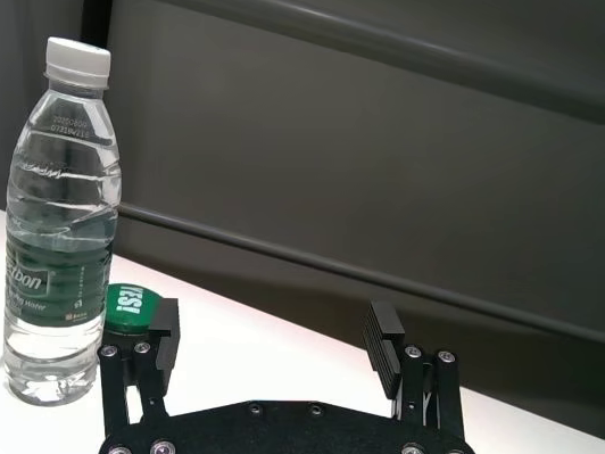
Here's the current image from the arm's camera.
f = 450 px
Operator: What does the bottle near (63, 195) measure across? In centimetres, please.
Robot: around 5.8 cm
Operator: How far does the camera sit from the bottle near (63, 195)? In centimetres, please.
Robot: around 23.8 cm
